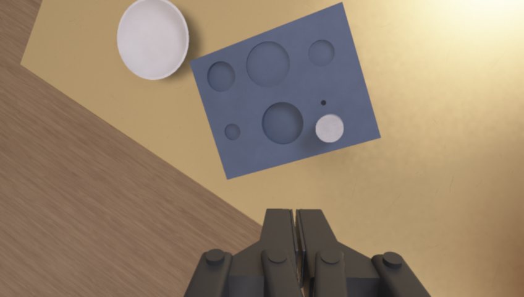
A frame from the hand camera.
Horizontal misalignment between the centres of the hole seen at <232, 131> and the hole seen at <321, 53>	123mm
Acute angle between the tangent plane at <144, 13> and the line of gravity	50°
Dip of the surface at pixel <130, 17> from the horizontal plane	55°
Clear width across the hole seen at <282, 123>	44mm
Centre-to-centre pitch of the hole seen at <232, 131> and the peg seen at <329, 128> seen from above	104mm
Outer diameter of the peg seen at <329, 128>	25mm
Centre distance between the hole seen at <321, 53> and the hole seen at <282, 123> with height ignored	79mm
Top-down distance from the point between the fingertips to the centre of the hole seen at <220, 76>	130mm
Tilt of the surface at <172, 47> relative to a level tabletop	0°
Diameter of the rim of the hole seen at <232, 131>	18mm
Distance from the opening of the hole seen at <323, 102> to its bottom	6mm
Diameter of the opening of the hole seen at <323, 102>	5mm
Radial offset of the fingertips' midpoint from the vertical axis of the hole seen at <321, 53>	86mm
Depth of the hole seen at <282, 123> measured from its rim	12mm
